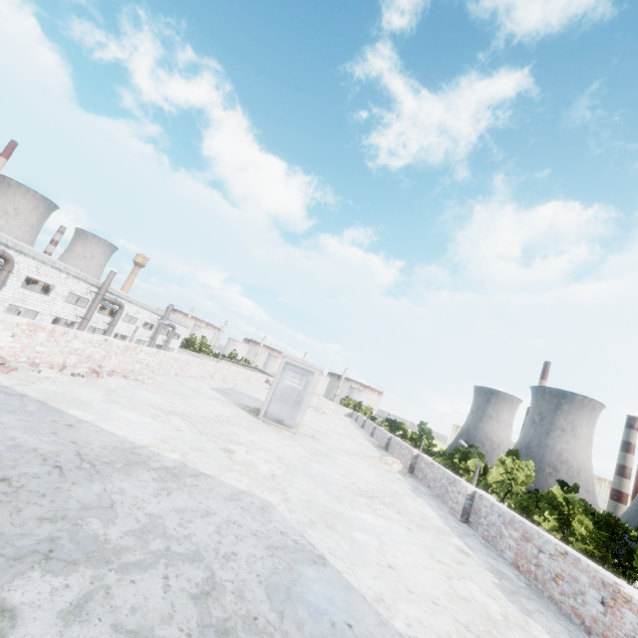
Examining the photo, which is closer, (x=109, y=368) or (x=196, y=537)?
(x=196, y=537)

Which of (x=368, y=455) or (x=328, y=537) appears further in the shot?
(x=368, y=455)

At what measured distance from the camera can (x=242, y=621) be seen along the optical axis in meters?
2.22

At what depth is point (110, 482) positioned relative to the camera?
10.7 ft

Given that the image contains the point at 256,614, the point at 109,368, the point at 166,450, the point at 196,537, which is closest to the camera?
the point at 256,614

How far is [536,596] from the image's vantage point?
191 inches

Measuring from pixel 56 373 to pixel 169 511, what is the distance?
5.03 metres

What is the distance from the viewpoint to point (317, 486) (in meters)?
5.87

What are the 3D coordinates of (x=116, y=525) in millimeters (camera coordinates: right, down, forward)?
(-1694, 1727, 2664)

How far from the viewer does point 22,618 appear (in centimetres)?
167

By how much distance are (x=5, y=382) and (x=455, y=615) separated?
22.1 ft

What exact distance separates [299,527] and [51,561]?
2614 millimetres

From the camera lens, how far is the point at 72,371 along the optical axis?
7.04 meters

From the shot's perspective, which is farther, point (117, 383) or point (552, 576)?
point (117, 383)

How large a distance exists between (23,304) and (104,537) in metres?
33.0

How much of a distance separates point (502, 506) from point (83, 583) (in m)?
7.59

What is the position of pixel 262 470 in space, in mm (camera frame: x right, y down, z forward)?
(-986, 2643, 5582)

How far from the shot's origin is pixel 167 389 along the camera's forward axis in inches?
369

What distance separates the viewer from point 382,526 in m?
5.16

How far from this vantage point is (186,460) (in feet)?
15.3

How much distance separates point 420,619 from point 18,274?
33.6m

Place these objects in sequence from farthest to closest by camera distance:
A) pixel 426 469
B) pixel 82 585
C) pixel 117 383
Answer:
pixel 426 469, pixel 117 383, pixel 82 585

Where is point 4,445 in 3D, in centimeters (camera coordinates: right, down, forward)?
(-313, 126, 318)
